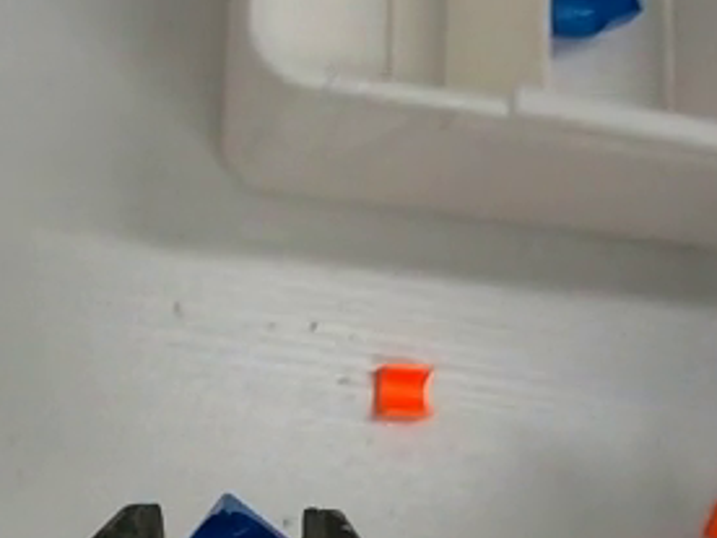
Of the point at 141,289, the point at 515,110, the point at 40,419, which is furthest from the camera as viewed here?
the point at 141,289

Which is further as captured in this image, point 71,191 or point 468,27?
point 468,27

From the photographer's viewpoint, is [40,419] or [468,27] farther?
[468,27]

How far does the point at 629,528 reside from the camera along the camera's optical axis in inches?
13.57

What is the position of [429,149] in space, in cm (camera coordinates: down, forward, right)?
(-3.1, 28.4, 1.9)

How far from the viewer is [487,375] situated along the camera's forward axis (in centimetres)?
34.2

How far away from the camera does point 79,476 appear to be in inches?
11.41

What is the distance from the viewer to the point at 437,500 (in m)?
0.324

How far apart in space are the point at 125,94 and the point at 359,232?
8.6 centimetres

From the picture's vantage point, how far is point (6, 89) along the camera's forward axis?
313 millimetres

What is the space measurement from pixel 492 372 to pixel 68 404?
139 mm

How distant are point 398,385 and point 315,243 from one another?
0.053 m

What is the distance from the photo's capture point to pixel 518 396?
1.126 feet

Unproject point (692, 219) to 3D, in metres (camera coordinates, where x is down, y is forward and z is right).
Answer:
(-0.015, 0.345, 0.109)

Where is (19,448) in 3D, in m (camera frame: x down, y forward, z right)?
(0.052, 0.286, -0.099)

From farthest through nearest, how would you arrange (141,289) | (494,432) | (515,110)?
1. (494,432)
2. (141,289)
3. (515,110)

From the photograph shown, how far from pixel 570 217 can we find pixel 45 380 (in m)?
0.177

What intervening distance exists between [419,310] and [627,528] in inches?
4.08

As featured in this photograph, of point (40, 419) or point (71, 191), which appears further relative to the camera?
point (71, 191)

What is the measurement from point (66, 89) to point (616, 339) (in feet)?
0.662

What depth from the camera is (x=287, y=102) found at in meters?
0.254

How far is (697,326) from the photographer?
374mm

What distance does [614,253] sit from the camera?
37.0 centimetres
